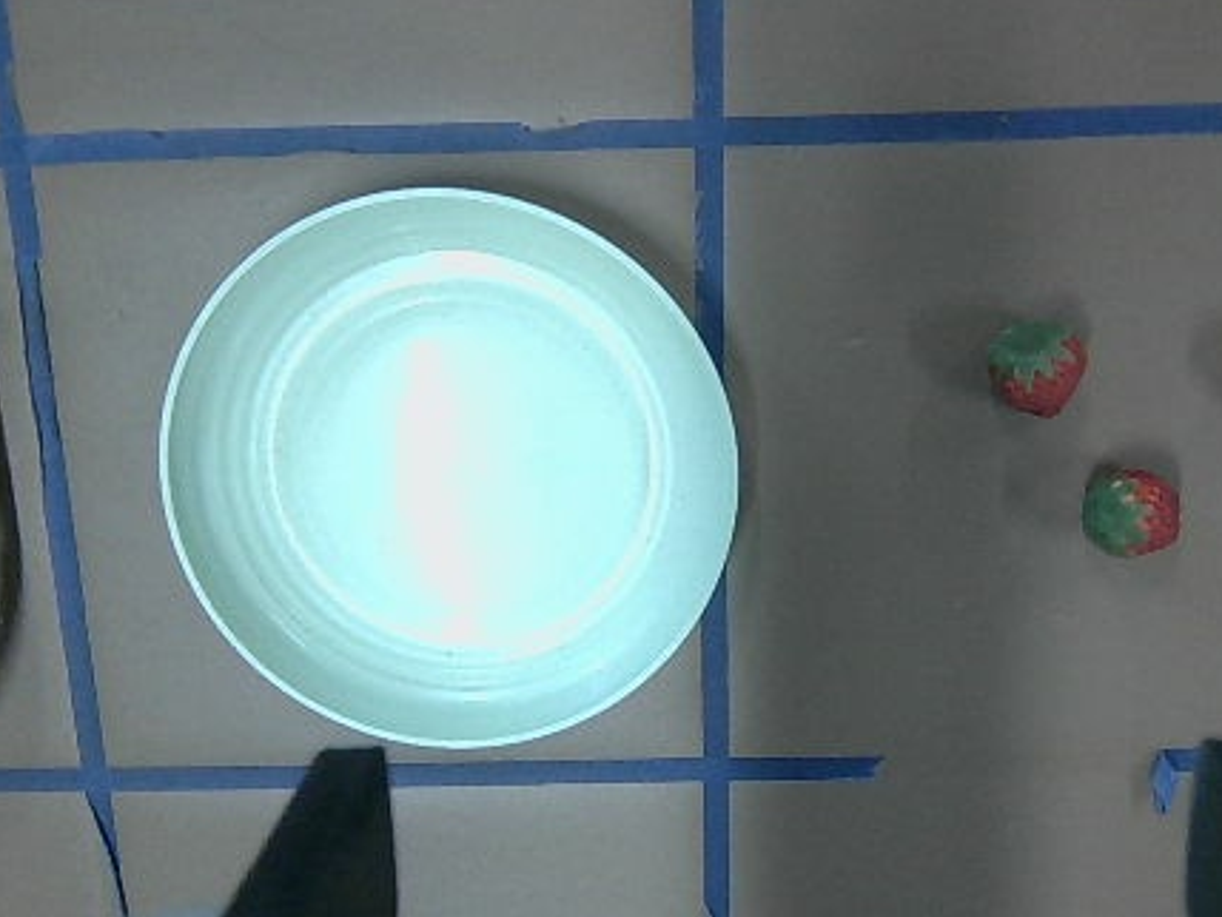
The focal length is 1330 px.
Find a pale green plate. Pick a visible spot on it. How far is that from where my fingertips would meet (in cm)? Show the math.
Where the fingertips would meet: pixel (788, 782), depth ~ 15.9 cm
Pale green plate: pixel (451, 451), depth ~ 46.7 cm
Forward = object depth - fingertip depth = 46.7 - 15.9 = 30.8 cm
Right of the fingertips ~ -9.6 cm
Down from the fingertips ~ -4.1 cm
Total distance = sqrt(forward**2 + right**2 + down**2) = sqrt(30.8**2 + (-9.6)**2 + (-4.1)**2) = 32.5 cm
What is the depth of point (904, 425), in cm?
47.2
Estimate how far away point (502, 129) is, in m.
0.447
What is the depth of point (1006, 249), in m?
0.456
